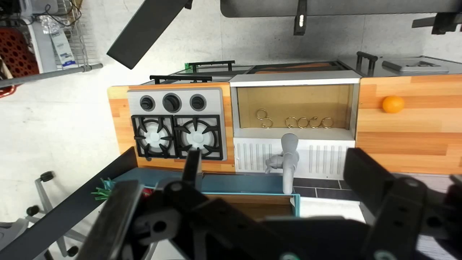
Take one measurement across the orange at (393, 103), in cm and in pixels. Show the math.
Actual span ≈ 4.5 cm
Edges: (393, 95), (393, 113)
Apparent span = 113 − 95 = 18 px
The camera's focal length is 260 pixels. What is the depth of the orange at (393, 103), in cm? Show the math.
Depth = focal length × actual span / apparent span = 260 × 4.5 / 18 = 65.0 cm
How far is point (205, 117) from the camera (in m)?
0.805
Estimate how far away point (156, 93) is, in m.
0.824
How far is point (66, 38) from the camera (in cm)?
147.4
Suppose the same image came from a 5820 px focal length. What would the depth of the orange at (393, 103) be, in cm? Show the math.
Depth = focal length × actual span / apparent span = 5820 × 4.5 / 18 = 1455.0 cm
